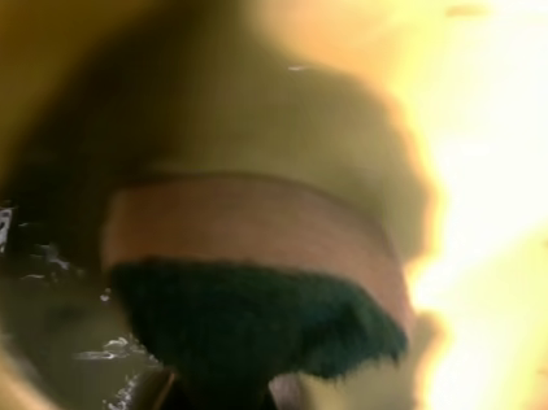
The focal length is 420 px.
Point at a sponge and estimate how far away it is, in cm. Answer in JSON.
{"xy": [253, 299], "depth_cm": 7.8}
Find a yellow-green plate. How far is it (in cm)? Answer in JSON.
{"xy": [527, 155], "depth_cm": 8.0}
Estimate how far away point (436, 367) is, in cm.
10.9
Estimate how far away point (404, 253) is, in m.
0.09
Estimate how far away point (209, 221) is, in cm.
7.8
